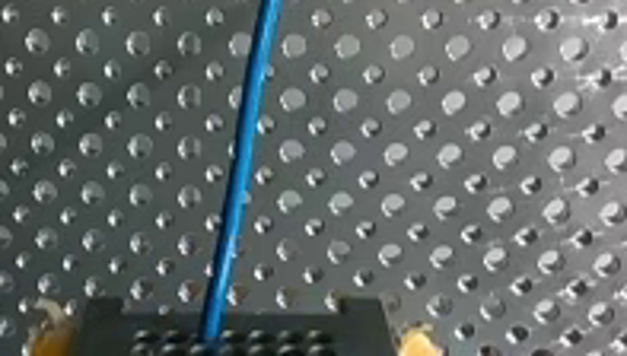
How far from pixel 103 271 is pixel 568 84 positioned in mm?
193

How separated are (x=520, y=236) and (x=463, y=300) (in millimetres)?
33

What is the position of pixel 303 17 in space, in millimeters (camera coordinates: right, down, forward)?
(-4, -60, 362)

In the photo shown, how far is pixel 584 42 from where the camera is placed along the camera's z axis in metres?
0.36

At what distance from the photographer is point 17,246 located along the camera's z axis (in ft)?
1.27

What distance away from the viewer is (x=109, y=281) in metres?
0.39

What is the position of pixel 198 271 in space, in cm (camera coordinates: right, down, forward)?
(-4.6, 3.8, 38.4)

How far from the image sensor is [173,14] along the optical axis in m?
0.36

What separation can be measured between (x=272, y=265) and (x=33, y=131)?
109 mm

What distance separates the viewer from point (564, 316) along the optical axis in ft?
1.25

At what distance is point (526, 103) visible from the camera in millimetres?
365

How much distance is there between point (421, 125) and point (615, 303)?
102 mm

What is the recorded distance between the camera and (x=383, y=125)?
0.37m

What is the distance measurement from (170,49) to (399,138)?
0.307 ft

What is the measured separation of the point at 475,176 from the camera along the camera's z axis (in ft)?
1.22

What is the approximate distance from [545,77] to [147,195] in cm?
15.7

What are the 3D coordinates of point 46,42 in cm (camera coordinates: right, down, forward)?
(-10.3, -5.3, 36.7)

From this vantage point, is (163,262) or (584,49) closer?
(584,49)

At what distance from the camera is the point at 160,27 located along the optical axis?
36.4cm
